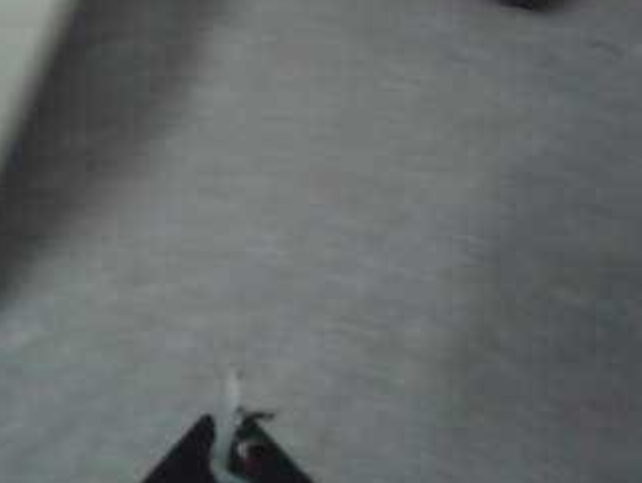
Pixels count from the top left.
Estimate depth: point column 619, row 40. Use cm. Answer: 42.7 cm
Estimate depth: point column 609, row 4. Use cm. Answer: 43.4 cm
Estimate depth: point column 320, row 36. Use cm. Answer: 40.9 cm
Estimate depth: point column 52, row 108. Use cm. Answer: 37.8 cm
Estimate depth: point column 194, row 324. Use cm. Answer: 35.1 cm
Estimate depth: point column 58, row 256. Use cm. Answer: 35.4 cm
